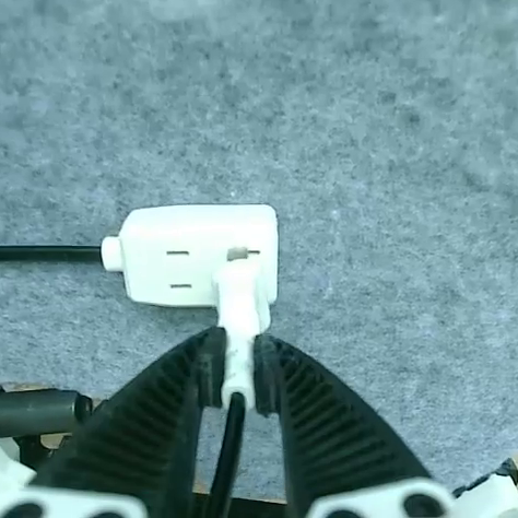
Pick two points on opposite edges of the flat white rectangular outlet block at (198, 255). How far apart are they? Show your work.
Physical size ≈ 5.6 cm
Edge pixels: (102, 255), (278, 255)
Apparent size = 278 - 102 = 176 px
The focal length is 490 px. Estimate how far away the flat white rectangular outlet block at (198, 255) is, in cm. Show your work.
Distance from the camera = focal length * physical size / apparent size = 490 * 5.6 / 176 = 15.6 cm
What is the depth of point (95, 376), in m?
0.194
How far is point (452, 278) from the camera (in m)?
0.179
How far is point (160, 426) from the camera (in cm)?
9.4
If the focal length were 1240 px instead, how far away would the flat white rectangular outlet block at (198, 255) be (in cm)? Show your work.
Distance from the camera = focal length * physical size / apparent size = 1240 * 5.6 / 176 = 39.5 cm
